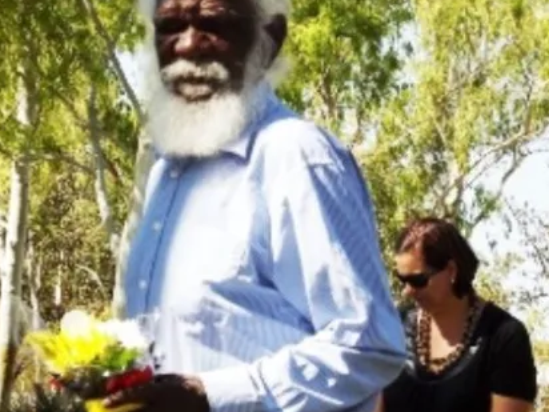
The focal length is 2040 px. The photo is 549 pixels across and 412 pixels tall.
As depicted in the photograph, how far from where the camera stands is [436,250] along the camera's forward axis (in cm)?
454

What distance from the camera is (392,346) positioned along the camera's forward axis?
2279 millimetres

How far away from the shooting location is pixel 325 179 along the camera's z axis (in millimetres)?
2273

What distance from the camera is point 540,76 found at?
40340mm

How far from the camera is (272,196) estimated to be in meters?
2.31

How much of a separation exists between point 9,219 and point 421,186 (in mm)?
12826

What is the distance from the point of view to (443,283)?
4593mm

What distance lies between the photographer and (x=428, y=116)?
40261 millimetres

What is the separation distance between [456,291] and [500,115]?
119 feet

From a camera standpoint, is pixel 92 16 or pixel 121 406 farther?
pixel 92 16

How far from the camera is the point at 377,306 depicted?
2.27 meters

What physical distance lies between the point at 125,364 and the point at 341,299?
26 cm

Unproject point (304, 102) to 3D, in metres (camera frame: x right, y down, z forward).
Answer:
(0.41, -1.43, 28.11)

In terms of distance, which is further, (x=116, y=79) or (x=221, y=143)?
(x=116, y=79)

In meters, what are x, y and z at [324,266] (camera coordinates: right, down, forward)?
(0.05, 0.07, 2.24)

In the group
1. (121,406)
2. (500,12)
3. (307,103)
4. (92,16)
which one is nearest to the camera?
(121,406)

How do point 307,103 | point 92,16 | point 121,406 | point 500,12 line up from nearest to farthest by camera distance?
point 121,406 → point 92,16 → point 307,103 → point 500,12

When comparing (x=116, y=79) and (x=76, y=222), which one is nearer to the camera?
(x=116, y=79)

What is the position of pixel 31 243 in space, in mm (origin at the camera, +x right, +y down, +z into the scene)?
(-5248, 806, 43837)

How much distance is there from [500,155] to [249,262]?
3904 centimetres

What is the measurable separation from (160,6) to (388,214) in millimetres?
36722

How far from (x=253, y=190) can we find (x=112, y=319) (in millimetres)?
251

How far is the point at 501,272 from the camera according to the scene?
45.9 meters
